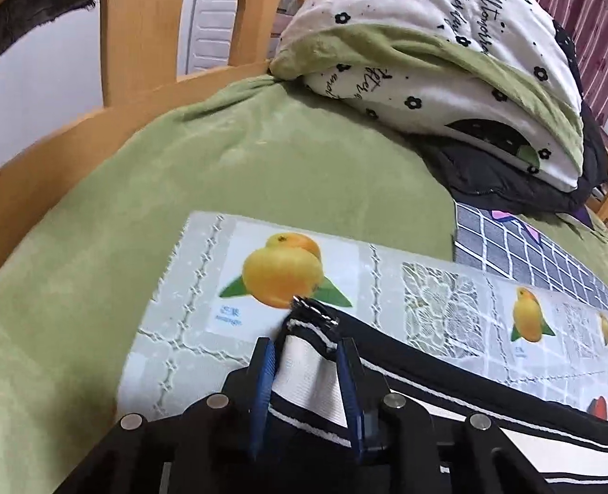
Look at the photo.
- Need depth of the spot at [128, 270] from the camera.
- Around 165 millimetres.
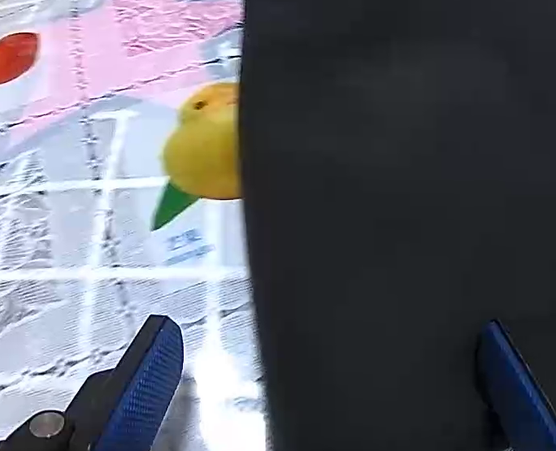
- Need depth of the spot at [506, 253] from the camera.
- Around 130 millimetres.
